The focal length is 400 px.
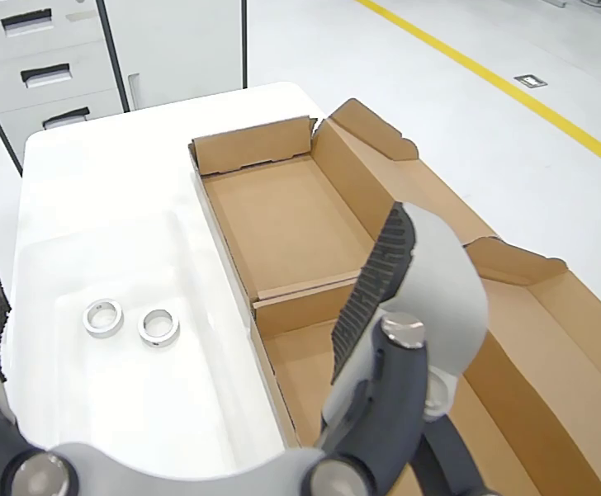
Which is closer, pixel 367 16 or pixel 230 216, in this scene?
pixel 230 216

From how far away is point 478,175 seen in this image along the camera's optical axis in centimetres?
180.2

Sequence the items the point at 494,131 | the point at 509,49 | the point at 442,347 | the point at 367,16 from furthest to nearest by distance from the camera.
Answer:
the point at 367,16
the point at 509,49
the point at 494,131
the point at 442,347

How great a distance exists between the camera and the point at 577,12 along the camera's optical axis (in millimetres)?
2976

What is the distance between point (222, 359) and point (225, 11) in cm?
90.1

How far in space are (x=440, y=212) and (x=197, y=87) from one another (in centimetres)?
75.3

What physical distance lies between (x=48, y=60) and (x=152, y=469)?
979 mm

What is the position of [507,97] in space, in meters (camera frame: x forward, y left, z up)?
(2.192, -1.020, 0.757)

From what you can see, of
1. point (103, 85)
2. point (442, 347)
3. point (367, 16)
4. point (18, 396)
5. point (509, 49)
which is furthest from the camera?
point (367, 16)

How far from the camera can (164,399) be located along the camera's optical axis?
419 mm

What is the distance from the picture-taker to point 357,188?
2.032ft

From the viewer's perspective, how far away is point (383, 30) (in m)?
2.676

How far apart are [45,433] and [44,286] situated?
0.638 ft

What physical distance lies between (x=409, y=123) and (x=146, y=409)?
189.4cm

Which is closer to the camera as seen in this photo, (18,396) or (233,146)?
(18,396)

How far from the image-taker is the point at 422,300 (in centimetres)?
9.0

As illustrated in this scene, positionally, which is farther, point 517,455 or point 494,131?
point 494,131

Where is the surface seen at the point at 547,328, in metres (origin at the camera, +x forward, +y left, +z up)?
(0.557, -0.292, -0.095)

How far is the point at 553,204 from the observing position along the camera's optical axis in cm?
172.1

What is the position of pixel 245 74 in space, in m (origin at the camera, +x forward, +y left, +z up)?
(1.121, 0.160, 0.506)

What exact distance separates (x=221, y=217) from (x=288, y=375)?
256 millimetres

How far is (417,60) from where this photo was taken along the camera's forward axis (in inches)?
94.79

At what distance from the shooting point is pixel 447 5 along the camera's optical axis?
9.789ft
